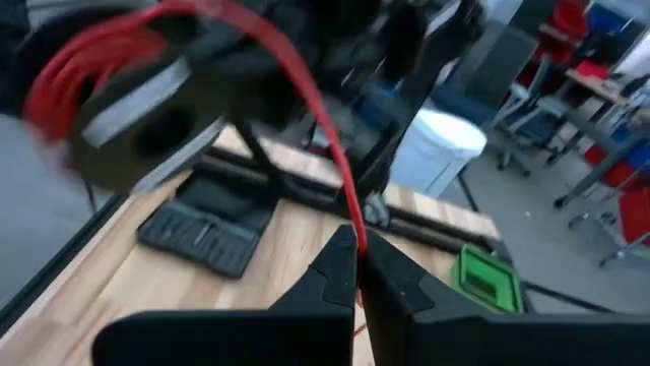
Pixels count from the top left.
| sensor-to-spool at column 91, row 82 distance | 0.11 meters |
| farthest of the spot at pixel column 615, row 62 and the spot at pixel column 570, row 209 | the spot at pixel column 615, row 62 |
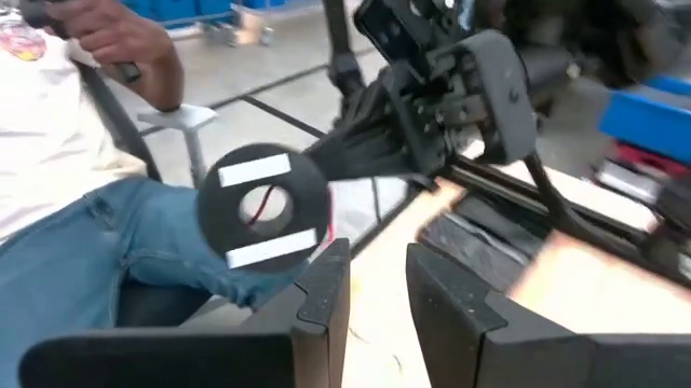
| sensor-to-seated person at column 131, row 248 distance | 0.72 meters |
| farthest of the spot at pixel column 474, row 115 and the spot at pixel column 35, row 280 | the spot at pixel column 35, row 280 |
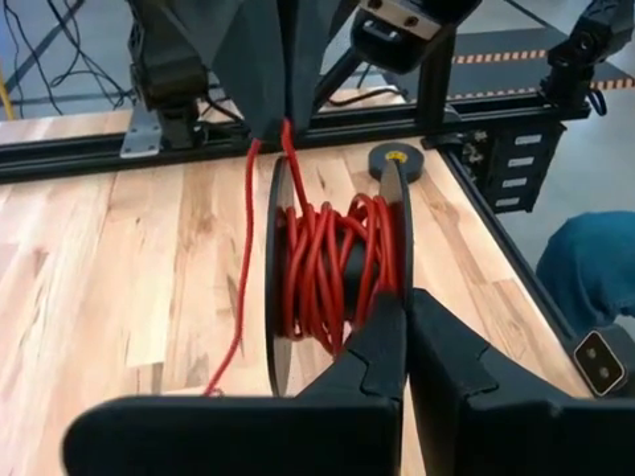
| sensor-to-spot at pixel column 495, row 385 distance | 0.06 meters |
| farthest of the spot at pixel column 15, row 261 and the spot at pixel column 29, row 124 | the spot at pixel column 29, row 124 |
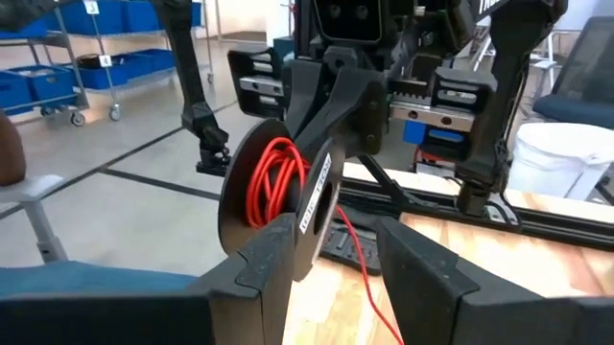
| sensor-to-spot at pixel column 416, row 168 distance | 2.18 meters |
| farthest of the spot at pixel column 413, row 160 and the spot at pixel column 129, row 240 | the spot at pixel column 413, row 160 |
